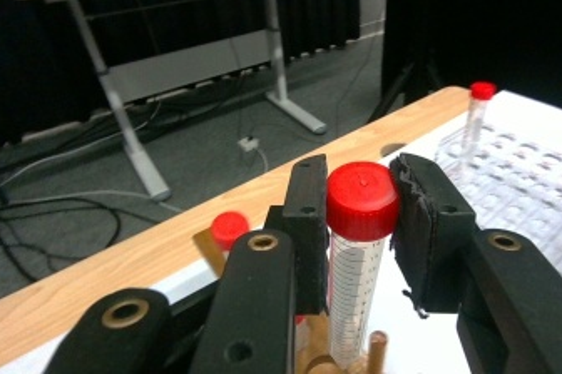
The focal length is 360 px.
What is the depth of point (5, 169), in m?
1.530
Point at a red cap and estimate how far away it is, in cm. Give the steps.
Position in the image: (363, 197)
Edge pixels: (362, 162), (362, 239)
Size in the image = 239 - 162 = 77 px
True size ≈ 1.9 cm
Distance = focal length × true size / size in the image = 360 × 1.9 / 77 = 8.9 cm
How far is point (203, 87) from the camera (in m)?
2.146
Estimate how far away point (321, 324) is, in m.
0.196
